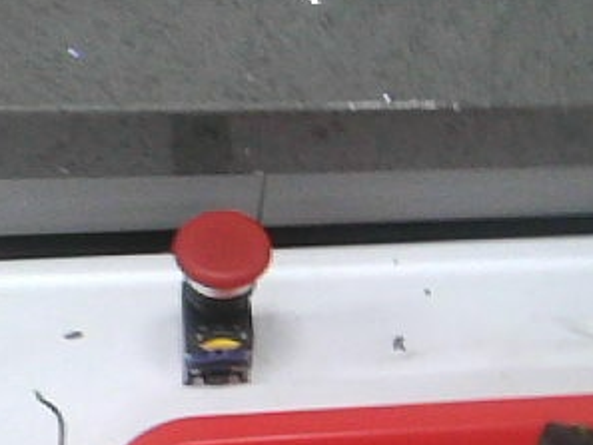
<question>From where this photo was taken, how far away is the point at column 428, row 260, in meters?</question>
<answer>0.488 meters.</answer>
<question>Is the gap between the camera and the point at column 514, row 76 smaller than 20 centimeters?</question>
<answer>Nope.</answer>
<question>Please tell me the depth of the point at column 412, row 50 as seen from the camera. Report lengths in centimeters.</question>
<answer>44.6 centimeters.</answer>
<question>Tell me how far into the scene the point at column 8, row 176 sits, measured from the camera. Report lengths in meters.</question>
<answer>0.419 meters.</answer>
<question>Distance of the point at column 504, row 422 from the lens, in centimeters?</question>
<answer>38.7 centimeters.</answer>
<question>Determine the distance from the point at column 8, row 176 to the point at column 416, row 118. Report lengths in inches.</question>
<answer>7.0 inches.</answer>
